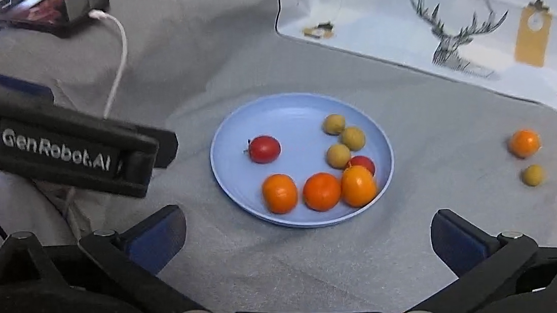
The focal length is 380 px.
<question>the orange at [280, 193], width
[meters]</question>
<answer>Around 0.031 m, I'd say.</answer>
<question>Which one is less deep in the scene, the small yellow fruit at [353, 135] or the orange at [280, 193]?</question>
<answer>Should be the orange.</answer>
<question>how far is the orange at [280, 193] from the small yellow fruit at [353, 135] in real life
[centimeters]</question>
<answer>I get 12.7 cm.</answer>
